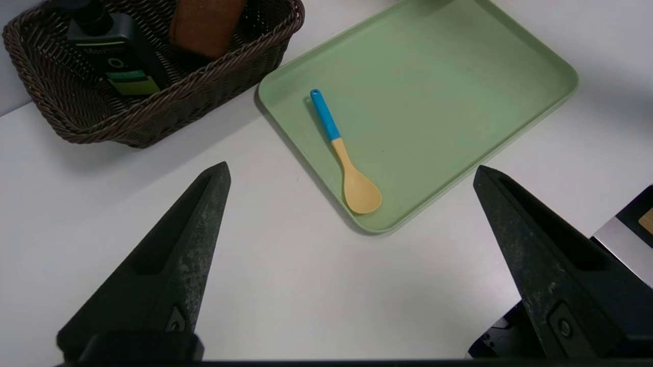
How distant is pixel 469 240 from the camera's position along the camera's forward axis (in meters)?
0.38

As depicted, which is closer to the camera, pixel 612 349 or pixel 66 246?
pixel 612 349

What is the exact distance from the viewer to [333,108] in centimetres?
44.2

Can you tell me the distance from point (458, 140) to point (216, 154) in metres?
0.31

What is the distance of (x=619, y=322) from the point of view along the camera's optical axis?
63mm

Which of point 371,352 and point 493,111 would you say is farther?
point 493,111

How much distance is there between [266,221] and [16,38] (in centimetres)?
33.9

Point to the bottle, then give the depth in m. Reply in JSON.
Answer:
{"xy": [123, 56], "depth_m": 0.364}

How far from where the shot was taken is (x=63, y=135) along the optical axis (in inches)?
12.61

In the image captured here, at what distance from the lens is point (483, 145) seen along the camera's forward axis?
42.0 centimetres

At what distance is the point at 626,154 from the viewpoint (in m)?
0.41

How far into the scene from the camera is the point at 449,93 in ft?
1.47

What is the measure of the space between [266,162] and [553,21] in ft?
1.59

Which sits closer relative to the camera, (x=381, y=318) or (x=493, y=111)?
(x=381, y=318)

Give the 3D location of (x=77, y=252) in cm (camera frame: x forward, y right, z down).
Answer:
(37.9, -29.0, 7.8)

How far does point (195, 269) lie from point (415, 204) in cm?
33.4

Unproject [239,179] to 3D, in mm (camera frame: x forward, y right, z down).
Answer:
(410, -108, -7)

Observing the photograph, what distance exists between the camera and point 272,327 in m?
0.35
